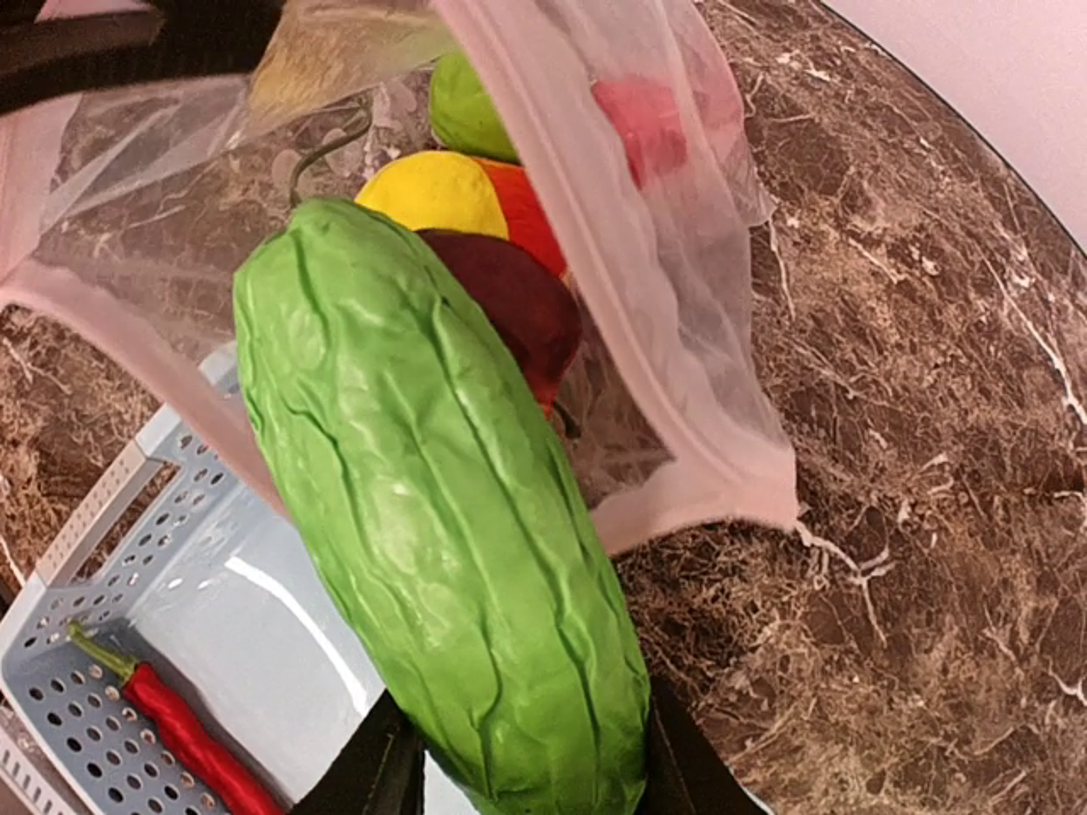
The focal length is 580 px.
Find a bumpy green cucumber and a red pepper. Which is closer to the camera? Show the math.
Bumpy green cucumber: at (410, 445), depth ≈ 6.8 cm
Red pepper: at (182, 734), depth ≈ 22.5 cm
Comparison: 6.8 < 22.5
Answer: bumpy green cucumber
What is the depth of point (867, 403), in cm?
29.6
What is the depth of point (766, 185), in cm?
31.6
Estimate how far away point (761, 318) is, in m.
0.30
